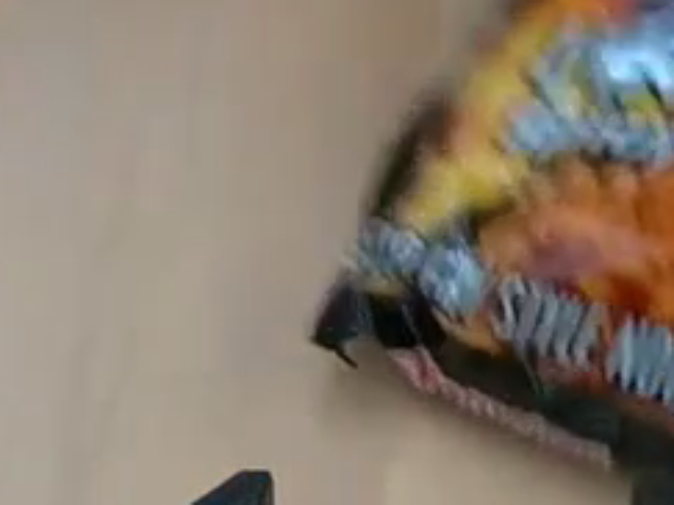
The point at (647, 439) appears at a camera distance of 13 centimeters.
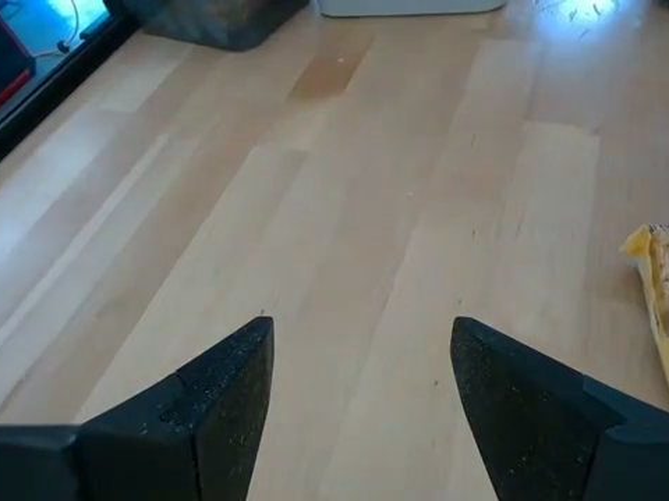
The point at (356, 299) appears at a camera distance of 26 centimeters.
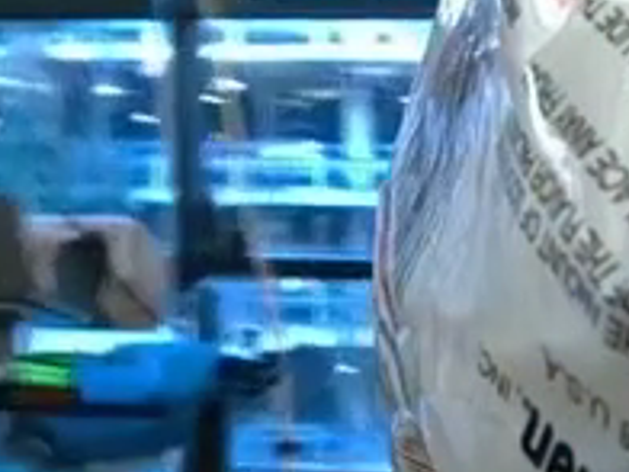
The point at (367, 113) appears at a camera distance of 329 centimeters.
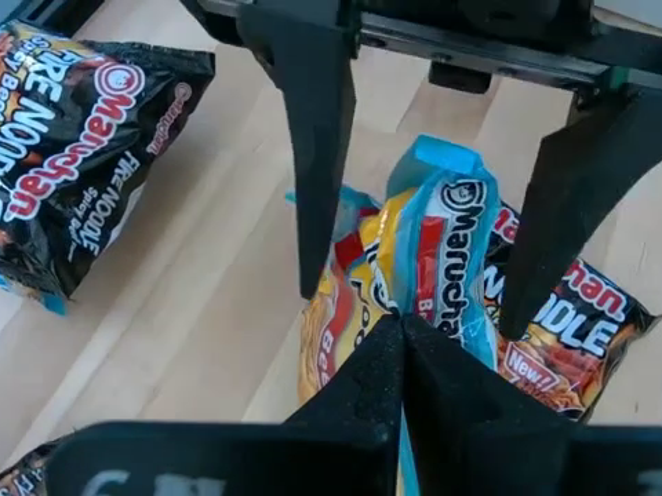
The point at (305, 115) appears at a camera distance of 13 centimeters.
